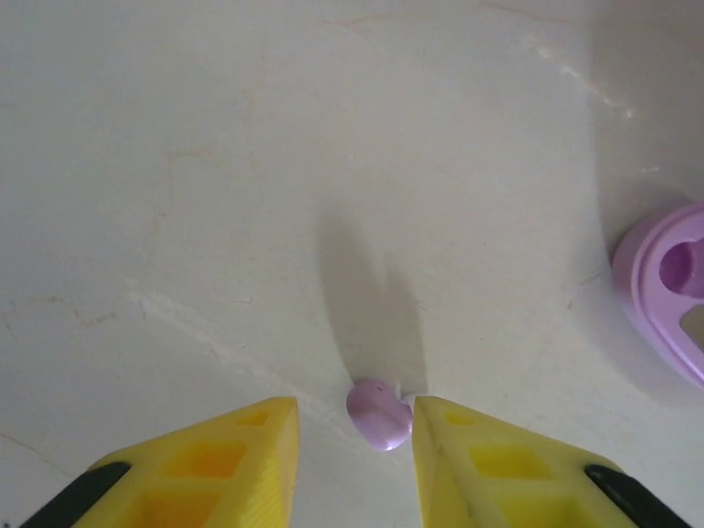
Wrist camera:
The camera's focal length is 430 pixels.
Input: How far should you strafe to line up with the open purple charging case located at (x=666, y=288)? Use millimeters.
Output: It's 81 millimeters right.
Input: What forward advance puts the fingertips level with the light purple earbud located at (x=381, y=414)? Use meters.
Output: 0.021 meters more.
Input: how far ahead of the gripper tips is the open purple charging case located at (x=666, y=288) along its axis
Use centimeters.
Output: 2.9 centimeters in the pointing direction.
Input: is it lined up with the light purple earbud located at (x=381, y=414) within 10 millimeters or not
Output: Nope
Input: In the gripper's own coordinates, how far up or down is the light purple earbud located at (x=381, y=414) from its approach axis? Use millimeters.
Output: Go 21 millimeters down.
